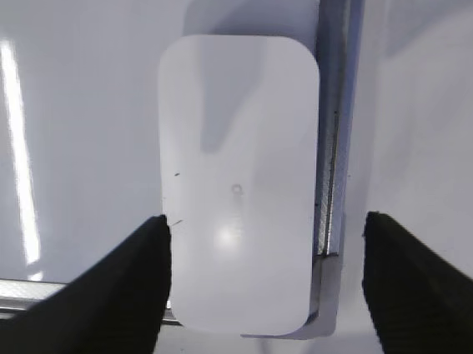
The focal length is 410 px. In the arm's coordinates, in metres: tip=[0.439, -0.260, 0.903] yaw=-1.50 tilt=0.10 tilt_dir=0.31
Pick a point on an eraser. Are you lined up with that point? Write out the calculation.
Eraser: pixel (240, 183)
Spot straight below the gripper: (265, 183)
Gap right in the image ≈ -0.010 m
Gap up in the image ≈ 0.000 m
Image right, in the arm's axes = (cos(yaw), sin(yaw)) = (cos(-1.50), sin(-1.50)) = (0.071, -0.997)
Image up, in the arm's axes = (-sin(yaw), cos(yaw)) = (0.997, 0.071)
Move = gap right × image right + gap up × image up = -0.010 × (0.071, -0.997) + 0.000 × (0.997, 0.071) = (-0.001, 0.010) m
New position = tip + move = (0.439, -0.260) + (-0.001, 0.010) = (0.438, -0.250) m
Length of the move = √((-0.001)² + 0.010²) = 0.010 m
Lined up (within 0.02 m)? 0.010 < 0.02, so yes
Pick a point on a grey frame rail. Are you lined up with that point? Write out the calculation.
Grey frame rail: pixel (333, 137)
Spot straight below the gripper: (265, 183)
Gap right in the image ≈ 0.031 m
Gap up in the image ≈ 0.011 m
Image right, in the arm's axes = (cos(yaw), sin(yaw)) = (cos(-1.50), sin(-1.50)) = (0.071, -0.997)
Image up, in the arm's axes = (-sin(yaw), cos(yaw)) = (0.997, 0.071)
Move = gap right × image right + gap up × image up = 0.031 × (0.071, -0.997) + 0.011 × (0.997, 0.071) = (0.013, -0.030) m
New position = tip + move = (0.439, -0.260) + (0.013, -0.030) = (0.452, -0.290) m
Length of the move = √(0.013² + (-0.030)²) = 0.033 m
Lined up (within 0.02 m)? 0.033 ≥ 0.02, so no
